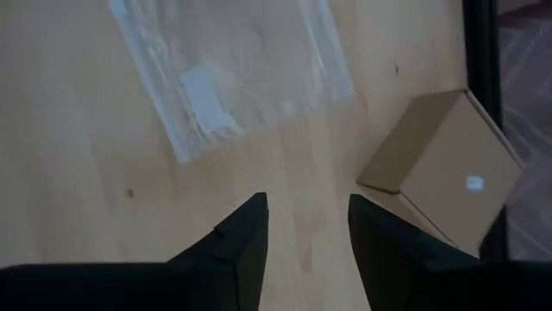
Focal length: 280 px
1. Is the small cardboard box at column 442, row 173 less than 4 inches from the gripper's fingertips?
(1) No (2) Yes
1
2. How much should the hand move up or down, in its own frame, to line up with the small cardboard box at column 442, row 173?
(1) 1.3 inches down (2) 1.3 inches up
1
